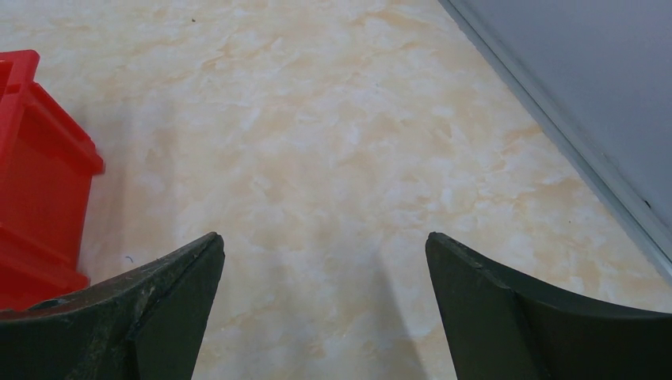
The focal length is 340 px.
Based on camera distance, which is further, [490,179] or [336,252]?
[490,179]

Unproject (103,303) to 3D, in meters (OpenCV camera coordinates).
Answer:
(-0.050, 0.024, 0.073)

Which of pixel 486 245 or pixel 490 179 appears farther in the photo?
pixel 490 179

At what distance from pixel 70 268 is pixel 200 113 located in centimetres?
14.3

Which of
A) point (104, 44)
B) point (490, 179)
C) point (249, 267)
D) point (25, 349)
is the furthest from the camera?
point (104, 44)

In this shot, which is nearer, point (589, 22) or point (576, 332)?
point (576, 332)

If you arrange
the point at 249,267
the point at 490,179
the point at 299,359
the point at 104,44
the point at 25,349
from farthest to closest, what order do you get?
the point at 104,44
the point at 490,179
the point at 249,267
the point at 299,359
the point at 25,349

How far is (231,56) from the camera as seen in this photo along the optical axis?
12.31 inches

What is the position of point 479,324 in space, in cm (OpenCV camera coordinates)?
(4.1, 3.8, 9.9)

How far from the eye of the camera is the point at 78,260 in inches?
8.44

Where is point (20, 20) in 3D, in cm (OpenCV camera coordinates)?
(-32.0, -17.4, 34.4)

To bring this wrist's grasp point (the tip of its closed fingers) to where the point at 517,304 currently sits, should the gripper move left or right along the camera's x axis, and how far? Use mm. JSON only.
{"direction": "right", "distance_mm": 46}

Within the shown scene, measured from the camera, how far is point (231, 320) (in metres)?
0.195

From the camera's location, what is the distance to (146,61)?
0.311 m

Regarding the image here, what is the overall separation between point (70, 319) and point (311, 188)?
0.182 metres

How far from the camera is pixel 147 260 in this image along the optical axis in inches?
8.41

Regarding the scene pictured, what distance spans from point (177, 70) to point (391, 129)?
0.649ft

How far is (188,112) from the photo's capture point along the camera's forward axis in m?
0.277

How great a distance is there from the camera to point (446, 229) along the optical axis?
0.222m

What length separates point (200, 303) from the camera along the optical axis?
0.122m

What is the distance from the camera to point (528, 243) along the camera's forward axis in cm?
21.6

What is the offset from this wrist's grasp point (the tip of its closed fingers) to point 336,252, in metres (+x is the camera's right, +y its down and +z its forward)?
(0.004, 0.017, 0.066)

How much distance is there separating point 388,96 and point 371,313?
6.85 inches

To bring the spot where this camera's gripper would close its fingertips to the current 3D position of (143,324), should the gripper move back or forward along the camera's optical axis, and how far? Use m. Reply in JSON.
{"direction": "back", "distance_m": 0.064}

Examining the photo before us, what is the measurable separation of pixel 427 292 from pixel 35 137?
243 millimetres

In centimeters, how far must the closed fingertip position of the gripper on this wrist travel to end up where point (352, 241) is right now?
7.2
